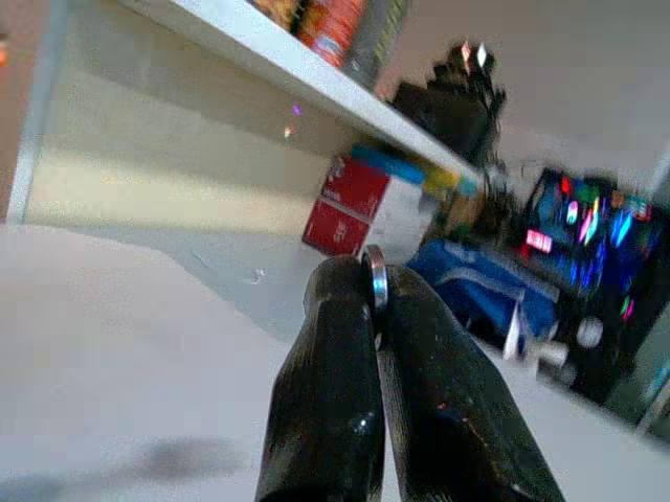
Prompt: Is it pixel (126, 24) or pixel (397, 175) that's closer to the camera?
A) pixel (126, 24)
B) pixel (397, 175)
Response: A)

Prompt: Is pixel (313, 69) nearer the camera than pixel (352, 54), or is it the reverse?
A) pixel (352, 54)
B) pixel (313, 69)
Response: B)

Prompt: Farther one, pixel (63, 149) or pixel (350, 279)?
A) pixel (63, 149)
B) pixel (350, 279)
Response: A)

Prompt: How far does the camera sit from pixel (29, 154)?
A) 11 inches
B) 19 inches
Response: B)

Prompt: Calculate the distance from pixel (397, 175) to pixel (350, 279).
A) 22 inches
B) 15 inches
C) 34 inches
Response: C)

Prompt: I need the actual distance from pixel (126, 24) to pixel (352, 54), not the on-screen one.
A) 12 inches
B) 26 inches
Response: A)

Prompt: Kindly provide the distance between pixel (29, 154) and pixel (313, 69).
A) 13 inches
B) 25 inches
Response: A)

